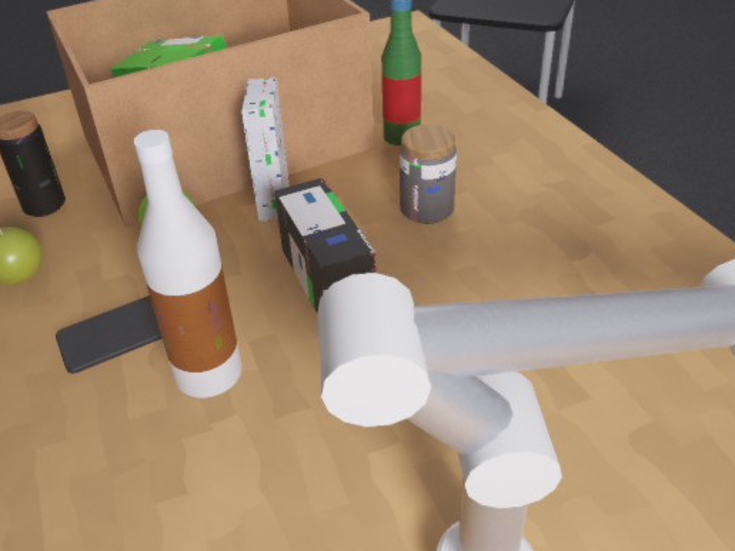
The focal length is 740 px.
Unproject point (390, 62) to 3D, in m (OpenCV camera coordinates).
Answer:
(0.033, -0.313, 1.076)

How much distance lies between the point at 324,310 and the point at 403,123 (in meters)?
0.73

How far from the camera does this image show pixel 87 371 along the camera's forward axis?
2.733ft

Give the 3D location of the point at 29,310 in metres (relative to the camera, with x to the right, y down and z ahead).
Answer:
(-0.423, 0.044, 0.911)

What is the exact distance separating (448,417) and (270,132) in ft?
1.87

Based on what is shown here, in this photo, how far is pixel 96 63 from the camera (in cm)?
116.2

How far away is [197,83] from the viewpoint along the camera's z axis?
0.95m

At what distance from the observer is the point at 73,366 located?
82.9cm

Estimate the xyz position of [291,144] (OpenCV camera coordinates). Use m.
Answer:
(-0.112, -0.193, 1.085)

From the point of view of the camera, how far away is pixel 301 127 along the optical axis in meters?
1.08

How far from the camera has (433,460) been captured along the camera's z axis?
739 millimetres

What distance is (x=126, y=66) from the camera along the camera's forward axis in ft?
3.60

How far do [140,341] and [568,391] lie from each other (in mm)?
475

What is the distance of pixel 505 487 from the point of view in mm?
500

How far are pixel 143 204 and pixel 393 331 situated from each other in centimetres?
63.6

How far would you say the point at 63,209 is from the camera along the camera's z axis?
3.512 ft
